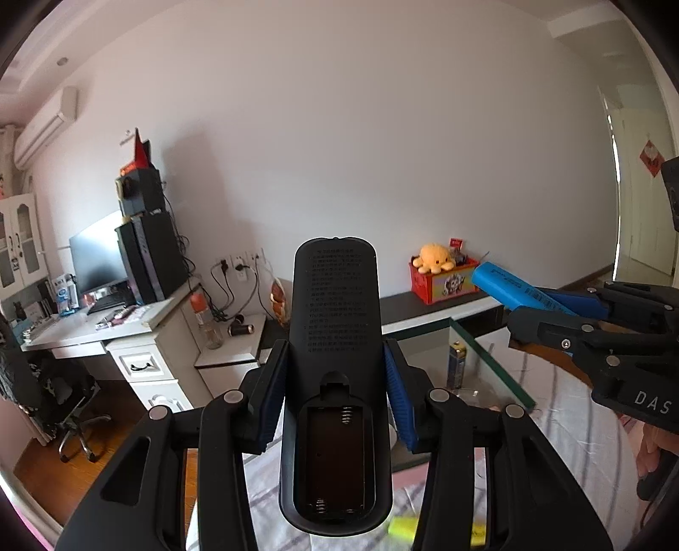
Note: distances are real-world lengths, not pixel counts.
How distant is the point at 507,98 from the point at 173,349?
2307mm

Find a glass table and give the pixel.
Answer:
(497, 360)

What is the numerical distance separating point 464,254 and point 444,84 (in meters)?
1.015

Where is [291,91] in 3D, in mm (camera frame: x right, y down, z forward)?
(-207, -931, 1043)

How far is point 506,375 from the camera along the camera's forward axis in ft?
0.862

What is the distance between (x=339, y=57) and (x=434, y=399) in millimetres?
1515

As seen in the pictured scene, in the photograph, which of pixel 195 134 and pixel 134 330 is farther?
pixel 195 134

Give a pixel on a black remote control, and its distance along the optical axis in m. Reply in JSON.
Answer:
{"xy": [335, 339], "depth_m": 0.110}

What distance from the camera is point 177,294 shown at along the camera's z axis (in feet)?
3.274

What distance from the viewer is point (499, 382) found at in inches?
10.78

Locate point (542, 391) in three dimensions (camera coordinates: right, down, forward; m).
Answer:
(0.299, 0.161, 0.257)

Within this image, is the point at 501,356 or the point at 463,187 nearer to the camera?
the point at 501,356

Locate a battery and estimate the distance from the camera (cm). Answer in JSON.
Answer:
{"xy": [456, 365], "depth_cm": 30.4}

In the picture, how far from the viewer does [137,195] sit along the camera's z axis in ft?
2.767

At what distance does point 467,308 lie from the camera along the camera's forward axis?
109.7 centimetres

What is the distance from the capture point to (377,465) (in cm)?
7.4

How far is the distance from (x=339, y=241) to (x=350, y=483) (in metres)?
0.118

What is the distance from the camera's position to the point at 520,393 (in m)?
0.228

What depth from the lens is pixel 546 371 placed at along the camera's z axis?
0.944 feet
